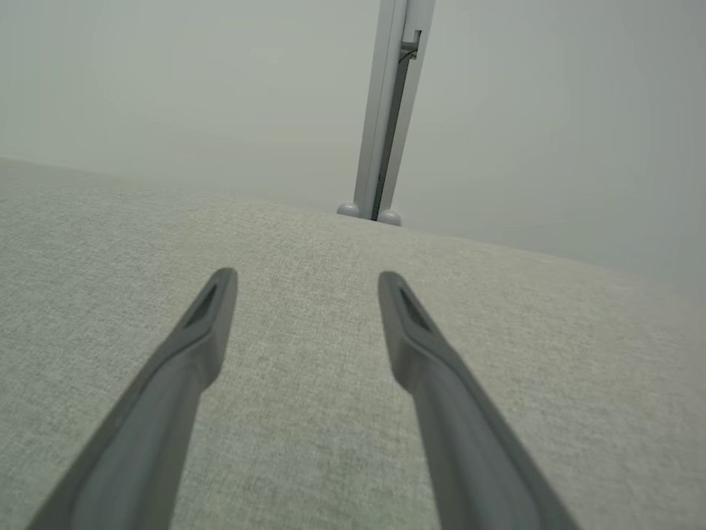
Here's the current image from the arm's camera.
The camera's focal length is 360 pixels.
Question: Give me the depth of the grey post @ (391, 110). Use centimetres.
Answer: 54.1 cm from the camera.

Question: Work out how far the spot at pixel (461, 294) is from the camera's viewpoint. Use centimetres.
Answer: About 23.4 cm from the camera.

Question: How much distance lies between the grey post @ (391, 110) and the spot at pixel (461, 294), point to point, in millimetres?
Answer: Looks like 394 mm.

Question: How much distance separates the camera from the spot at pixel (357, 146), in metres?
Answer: Roughly 0.564 m from the viewpoint.

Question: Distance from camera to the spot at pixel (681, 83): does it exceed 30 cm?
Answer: Yep.

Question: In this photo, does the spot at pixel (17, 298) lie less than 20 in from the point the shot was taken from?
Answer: Yep.

